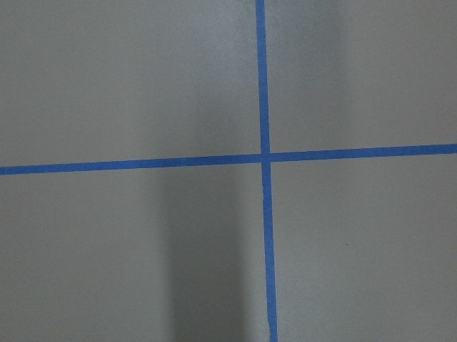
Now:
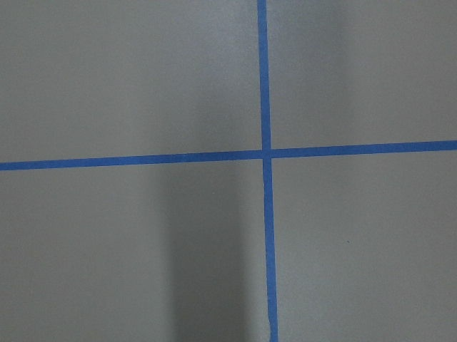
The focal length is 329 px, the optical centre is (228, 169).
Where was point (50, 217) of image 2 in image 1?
[50, 221]
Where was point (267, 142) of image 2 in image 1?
[266, 146]
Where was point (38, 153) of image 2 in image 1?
[38, 157]
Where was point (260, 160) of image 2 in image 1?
[259, 164]
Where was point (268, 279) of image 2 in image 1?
[267, 282]
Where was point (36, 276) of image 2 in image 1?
[36, 279]
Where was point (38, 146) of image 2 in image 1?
[38, 150]
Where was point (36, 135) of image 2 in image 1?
[36, 139]
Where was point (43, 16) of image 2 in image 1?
[43, 21]
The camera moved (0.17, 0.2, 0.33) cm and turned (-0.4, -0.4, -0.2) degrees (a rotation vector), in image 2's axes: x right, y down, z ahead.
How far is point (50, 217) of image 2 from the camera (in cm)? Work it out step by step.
Same point in image 1: (50, 221)
Lens distortion: small
With the camera's turn undone = (50, 221) rotated by (0.4, 0.4, 0.2) degrees = (53, 218)
Shift in x = 53 − 50 = 3 px, too small to triangulate
Depth ≈ 40.2 cm
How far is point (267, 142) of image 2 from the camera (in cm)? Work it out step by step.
Same point in image 1: (266, 146)
Lens distortion: small
With the camera's turn undone = (266, 146) rotated by (0.4, 0.4, 0.2) degrees = (268, 144)
Shift in y = 144 − 142 = 2 px, too small to triangulate
Depth ≈ 36.8 cm
